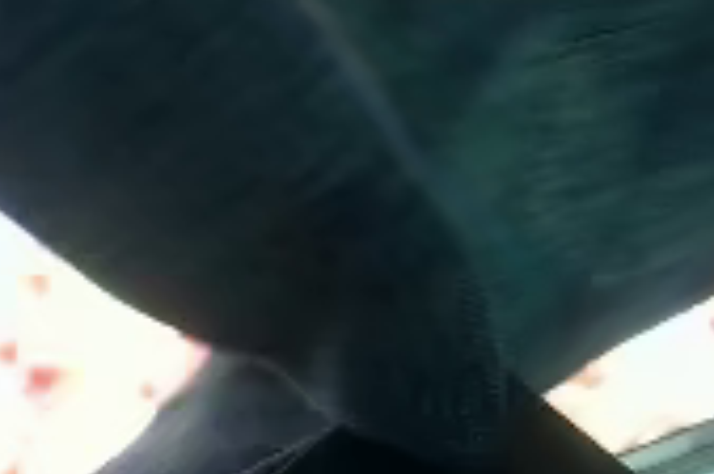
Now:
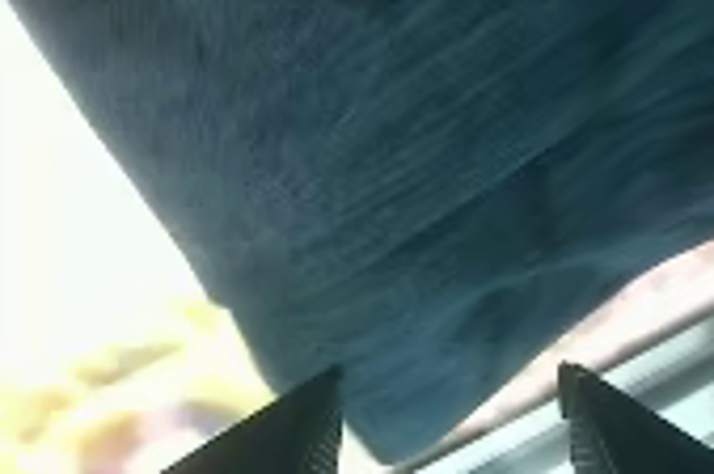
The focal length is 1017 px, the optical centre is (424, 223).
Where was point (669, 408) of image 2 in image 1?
out of view
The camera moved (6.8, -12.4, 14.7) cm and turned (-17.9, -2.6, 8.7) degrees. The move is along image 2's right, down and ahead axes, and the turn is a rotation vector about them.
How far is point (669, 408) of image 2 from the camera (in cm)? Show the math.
Same point in image 1: out of view, so can't triangulate
Depth by eye ≈ 40.0 cm
